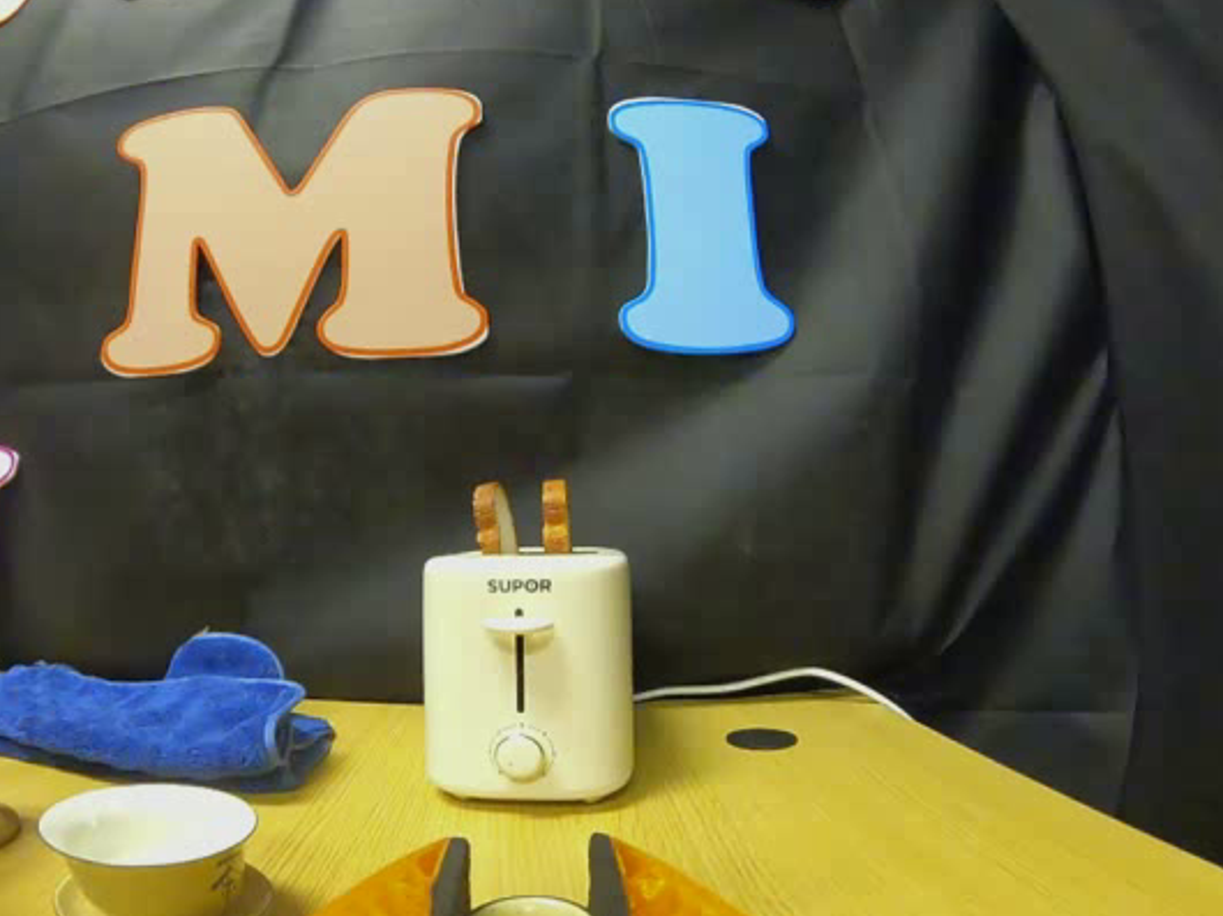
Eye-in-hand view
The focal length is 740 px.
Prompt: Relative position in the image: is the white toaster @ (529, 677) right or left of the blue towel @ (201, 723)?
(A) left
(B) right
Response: B

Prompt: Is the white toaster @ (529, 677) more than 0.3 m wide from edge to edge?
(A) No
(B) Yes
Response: A

